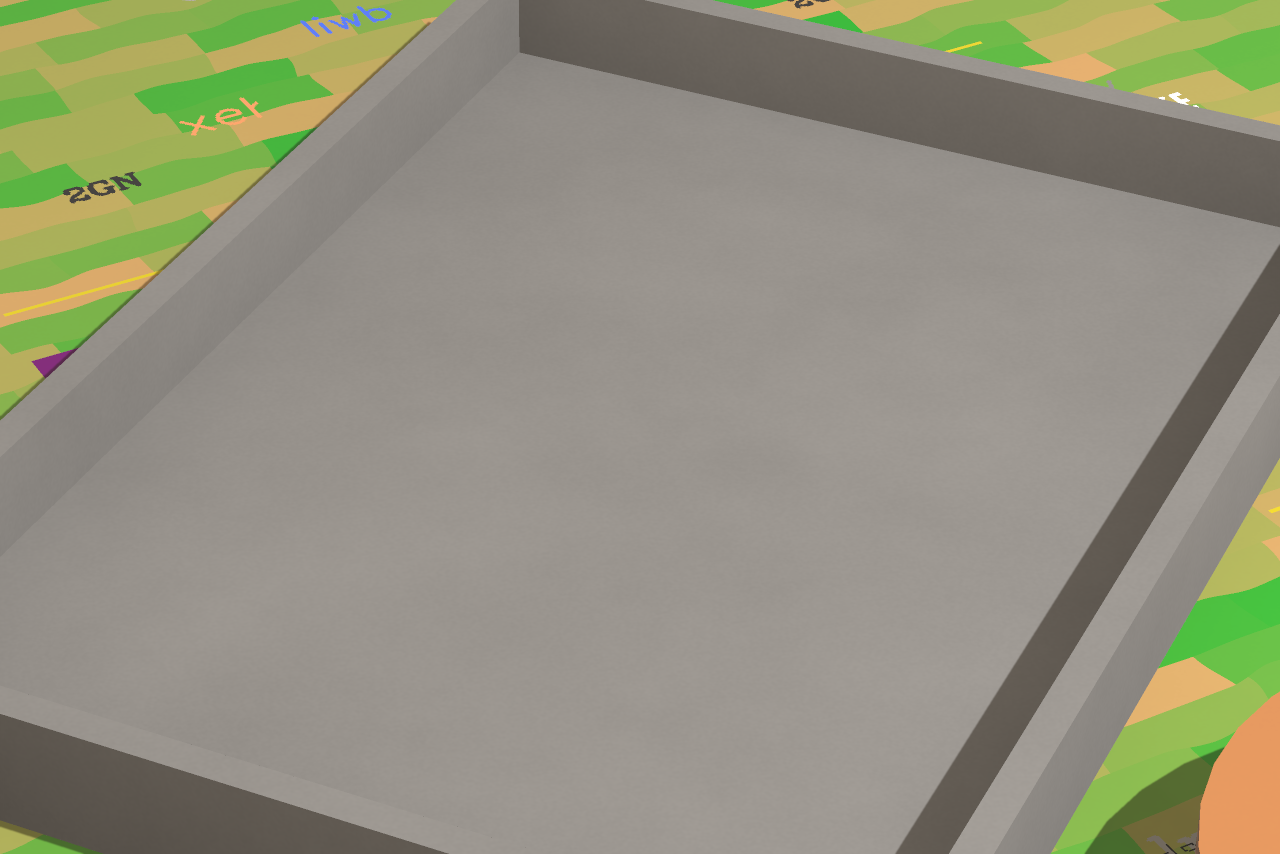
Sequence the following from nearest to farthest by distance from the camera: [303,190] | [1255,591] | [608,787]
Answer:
[608,787] < [1255,591] < [303,190]

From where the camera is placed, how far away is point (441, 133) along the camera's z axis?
0.746 m

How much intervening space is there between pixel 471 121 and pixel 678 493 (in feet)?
0.432

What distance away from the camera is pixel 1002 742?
59.1 cm

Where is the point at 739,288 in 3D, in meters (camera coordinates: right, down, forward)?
(0.018, -0.025, 0.700)

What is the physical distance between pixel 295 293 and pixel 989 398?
127mm

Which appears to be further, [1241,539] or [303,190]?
[303,190]

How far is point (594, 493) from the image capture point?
0.646 m

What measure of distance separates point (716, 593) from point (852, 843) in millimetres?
65

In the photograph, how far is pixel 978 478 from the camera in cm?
65.0

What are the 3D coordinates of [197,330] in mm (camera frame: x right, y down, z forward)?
(-77, -17, 674)

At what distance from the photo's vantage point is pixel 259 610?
0.618 metres

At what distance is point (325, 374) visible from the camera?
675 millimetres

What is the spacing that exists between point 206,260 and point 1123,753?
186mm

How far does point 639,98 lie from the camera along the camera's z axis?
2.488 feet

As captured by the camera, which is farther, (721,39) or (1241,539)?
(721,39)

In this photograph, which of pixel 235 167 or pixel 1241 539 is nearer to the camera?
pixel 1241 539

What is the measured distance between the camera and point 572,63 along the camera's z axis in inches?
30.29

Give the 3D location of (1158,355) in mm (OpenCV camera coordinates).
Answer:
(91, -13, 682)

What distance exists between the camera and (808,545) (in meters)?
0.634

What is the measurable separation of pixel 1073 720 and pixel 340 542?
133 mm

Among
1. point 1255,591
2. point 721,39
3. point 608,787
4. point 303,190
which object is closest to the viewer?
point 608,787

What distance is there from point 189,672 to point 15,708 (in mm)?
43
